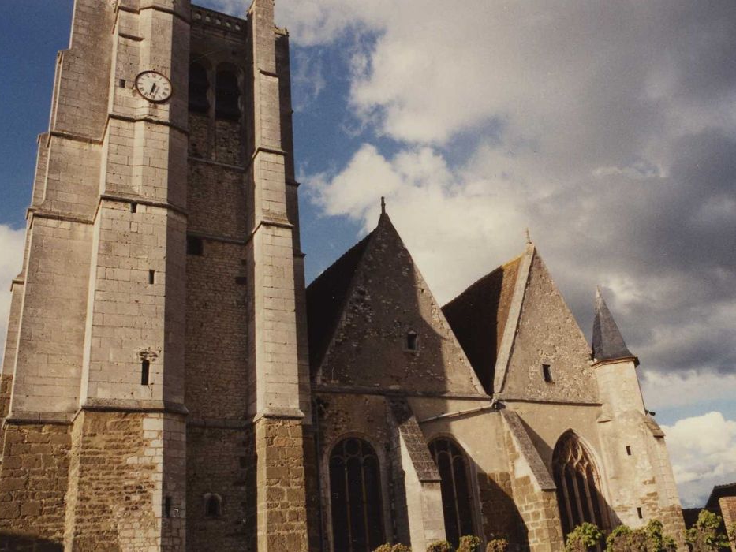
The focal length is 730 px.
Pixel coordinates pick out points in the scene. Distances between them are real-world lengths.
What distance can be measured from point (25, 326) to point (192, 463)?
395cm

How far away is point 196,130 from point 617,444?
1276cm

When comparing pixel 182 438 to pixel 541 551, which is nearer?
pixel 182 438

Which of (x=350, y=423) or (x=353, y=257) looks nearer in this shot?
(x=350, y=423)

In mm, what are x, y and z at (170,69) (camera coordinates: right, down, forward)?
(-4263, -4459, 15642)

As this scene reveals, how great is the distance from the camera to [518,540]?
15572 millimetres

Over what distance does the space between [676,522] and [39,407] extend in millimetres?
13902

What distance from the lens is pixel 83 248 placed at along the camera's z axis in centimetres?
1429

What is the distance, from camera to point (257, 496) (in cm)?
1304

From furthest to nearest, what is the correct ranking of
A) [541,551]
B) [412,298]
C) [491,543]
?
1. [412,298]
2. [541,551]
3. [491,543]

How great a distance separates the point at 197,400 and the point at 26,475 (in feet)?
10.6

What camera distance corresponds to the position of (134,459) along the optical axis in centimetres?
1205

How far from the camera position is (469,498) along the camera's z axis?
634 inches

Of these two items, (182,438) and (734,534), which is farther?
(734,534)

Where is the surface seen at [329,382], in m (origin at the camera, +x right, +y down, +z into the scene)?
(-0.84, 2.31, 15.70)

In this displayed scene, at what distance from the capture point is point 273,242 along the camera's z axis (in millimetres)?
15067

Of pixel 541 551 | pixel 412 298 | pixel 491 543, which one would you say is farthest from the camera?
pixel 412 298

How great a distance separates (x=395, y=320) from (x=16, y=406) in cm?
839

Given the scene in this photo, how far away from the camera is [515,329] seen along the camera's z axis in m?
18.4

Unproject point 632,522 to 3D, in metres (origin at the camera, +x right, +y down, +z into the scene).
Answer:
(6.22, 5.80, 17.19)

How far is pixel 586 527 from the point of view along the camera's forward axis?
574 inches

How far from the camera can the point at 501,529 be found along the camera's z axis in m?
15.7

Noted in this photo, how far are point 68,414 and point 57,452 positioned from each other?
70 cm
